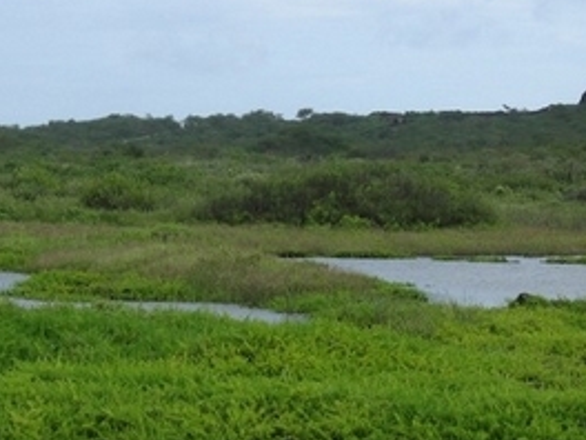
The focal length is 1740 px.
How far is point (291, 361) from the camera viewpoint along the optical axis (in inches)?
600

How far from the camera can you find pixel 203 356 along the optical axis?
15373 millimetres

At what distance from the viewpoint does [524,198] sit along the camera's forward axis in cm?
5280

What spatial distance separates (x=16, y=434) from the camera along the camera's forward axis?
1217 cm

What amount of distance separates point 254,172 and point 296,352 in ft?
152

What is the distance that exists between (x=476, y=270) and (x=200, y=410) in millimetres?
17482

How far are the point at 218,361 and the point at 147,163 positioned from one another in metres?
44.4

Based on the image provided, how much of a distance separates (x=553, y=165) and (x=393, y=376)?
5149cm

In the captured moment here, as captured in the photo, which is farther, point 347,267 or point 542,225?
point 542,225

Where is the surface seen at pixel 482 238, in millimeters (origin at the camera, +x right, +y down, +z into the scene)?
(3960, 396, 36341)

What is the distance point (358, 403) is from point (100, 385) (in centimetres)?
210

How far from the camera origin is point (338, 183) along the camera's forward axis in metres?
41.2

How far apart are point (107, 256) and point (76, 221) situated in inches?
545

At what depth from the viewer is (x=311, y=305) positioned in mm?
20655

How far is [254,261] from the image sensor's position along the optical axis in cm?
2430

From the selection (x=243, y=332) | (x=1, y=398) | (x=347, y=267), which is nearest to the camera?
(x=1, y=398)

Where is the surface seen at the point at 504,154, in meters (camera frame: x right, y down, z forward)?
(9.12, -2.81, 75.10)

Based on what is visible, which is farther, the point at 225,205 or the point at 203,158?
the point at 203,158

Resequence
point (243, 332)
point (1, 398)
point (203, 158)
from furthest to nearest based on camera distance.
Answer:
point (203, 158)
point (243, 332)
point (1, 398)

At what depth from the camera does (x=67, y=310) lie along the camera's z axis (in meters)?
17.0

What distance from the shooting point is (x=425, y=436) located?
12.5m

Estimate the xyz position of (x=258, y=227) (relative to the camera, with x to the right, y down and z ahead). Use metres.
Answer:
(-0.75, 0.17, 37.83)

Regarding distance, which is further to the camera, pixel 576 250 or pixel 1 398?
pixel 576 250
